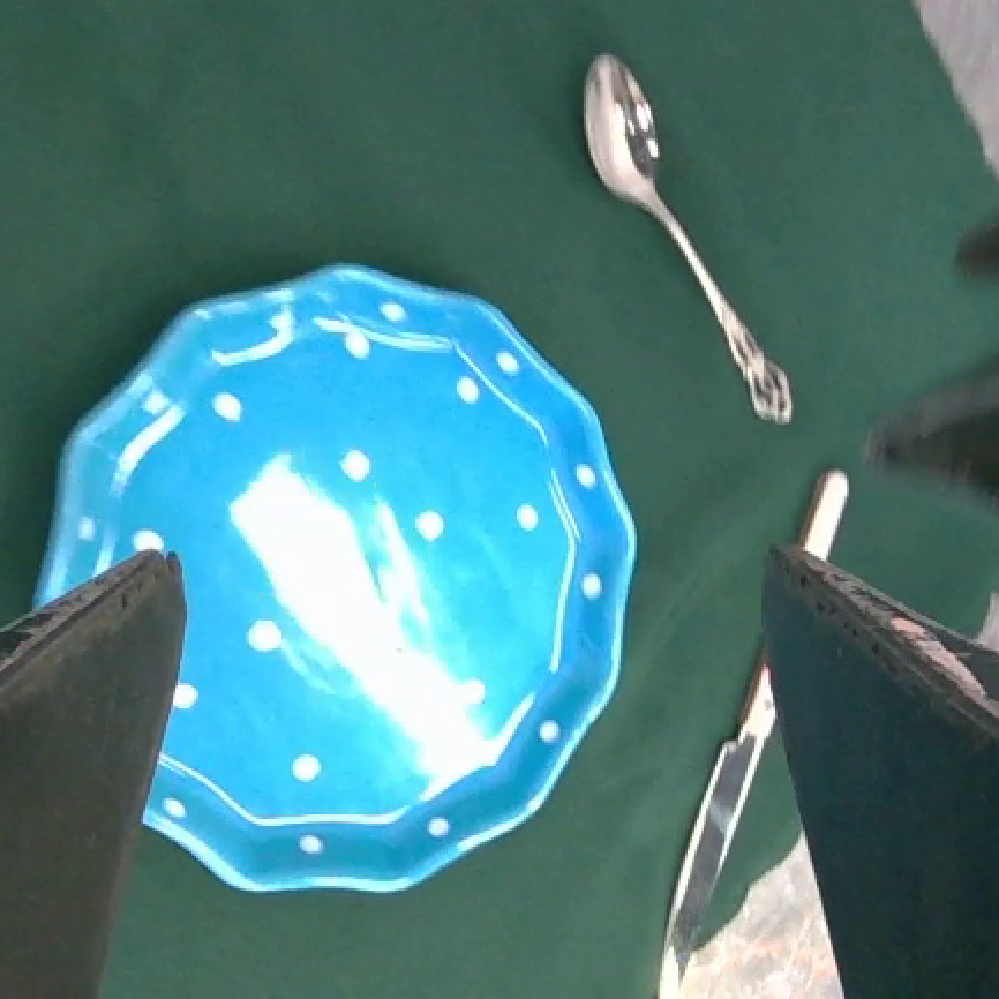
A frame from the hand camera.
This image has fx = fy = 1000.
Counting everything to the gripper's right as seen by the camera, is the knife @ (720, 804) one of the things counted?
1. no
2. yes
2.
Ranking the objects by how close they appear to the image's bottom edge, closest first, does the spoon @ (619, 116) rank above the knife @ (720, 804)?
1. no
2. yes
1.
